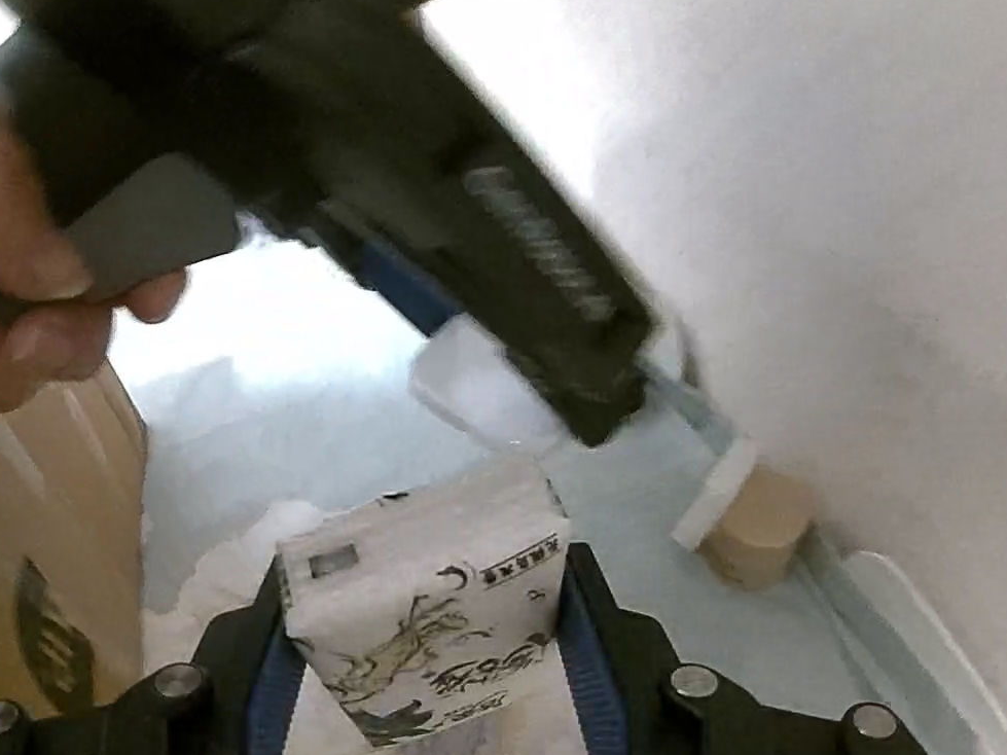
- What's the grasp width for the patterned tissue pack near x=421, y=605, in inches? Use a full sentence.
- The breadth of the patterned tissue pack near x=421, y=605 is about 1.8 in.
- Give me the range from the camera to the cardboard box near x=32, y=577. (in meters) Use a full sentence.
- The camera sees the cardboard box near x=32, y=577 at a depth of 0.150 m.
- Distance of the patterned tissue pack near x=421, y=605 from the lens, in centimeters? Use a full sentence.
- The camera sees the patterned tissue pack near x=421, y=605 at a depth of 9.5 cm.
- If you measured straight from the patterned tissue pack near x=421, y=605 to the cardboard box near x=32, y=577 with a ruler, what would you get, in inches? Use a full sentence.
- distance from the patterned tissue pack near x=421, y=605 to the cardboard box near x=32, y=577 is roughly 5.0 in
